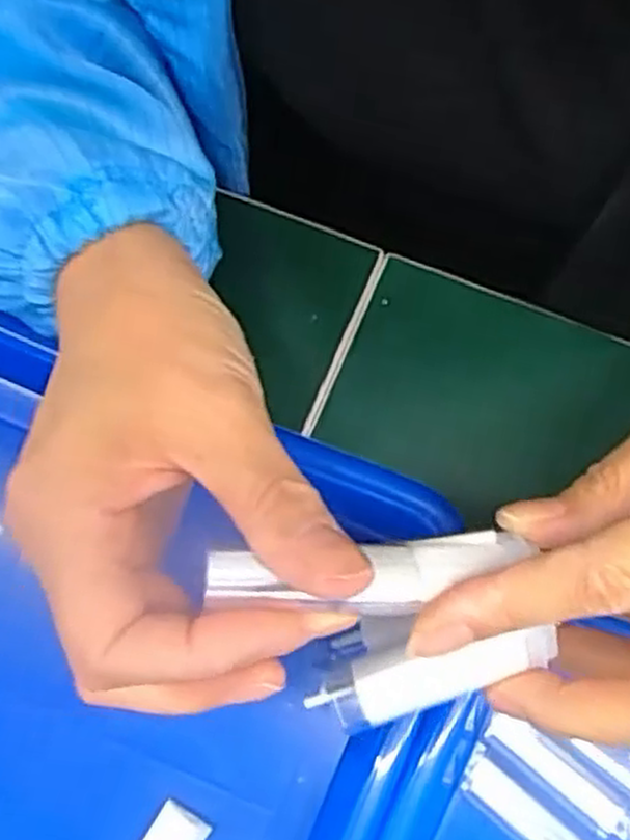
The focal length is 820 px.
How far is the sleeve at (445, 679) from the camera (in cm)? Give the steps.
Edges: (311, 707), (546, 626)
Physical span ≈ 6.7 cm
Span in pixels = √((546 - 311)² + (707 - 626)²) = 249 px
Depth = focal length × physical span / span in pixels = 820 × 6.7 / 249 = 22.1 cm
